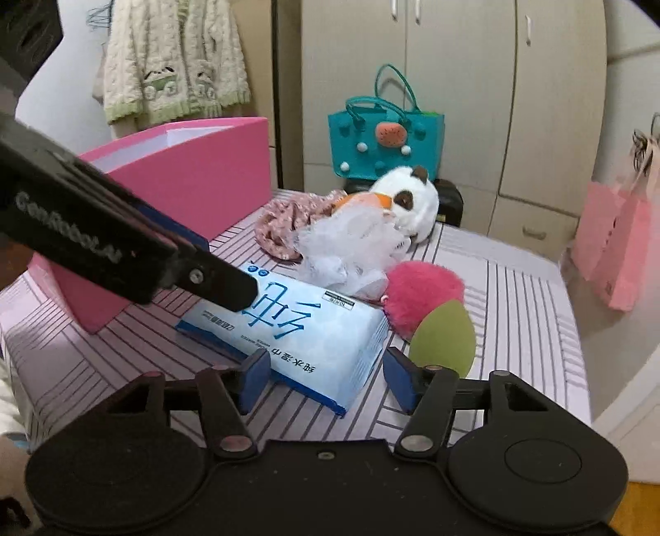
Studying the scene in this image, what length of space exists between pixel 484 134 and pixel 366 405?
97.3cm

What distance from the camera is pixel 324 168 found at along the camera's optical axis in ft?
3.479

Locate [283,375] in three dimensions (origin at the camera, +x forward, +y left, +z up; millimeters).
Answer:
(167, 23, -51)

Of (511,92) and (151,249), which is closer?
(151,249)

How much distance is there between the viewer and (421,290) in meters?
0.190

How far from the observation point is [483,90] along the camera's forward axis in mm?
717

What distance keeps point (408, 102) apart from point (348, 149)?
279mm

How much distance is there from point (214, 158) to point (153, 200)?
0.083 meters

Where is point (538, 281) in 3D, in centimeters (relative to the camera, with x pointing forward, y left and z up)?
(26.0, -21.8, 0.4)

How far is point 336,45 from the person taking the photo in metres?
0.781

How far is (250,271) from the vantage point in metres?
0.222

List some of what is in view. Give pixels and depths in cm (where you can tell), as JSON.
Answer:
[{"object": "white mesh bath pouf", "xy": [351, 251]}, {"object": "green sponge egg", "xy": [443, 340], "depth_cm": 15.7}, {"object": "pink fluffy ball", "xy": [421, 293], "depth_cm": 18.9}, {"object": "orange beak", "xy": [377, 199], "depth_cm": 22.6}, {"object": "pink floral cloth", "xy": [285, 223], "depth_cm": 25.6}, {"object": "pink box", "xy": [197, 172], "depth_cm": 25.8}]

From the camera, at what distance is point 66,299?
0.545ft

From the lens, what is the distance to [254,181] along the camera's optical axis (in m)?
0.347

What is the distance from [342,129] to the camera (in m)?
0.778

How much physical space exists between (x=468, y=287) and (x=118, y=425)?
26.5 cm

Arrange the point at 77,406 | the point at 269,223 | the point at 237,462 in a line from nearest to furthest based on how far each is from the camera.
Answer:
the point at 237,462
the point at 77,406
the point at 269,223

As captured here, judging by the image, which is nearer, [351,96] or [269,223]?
[269,223]
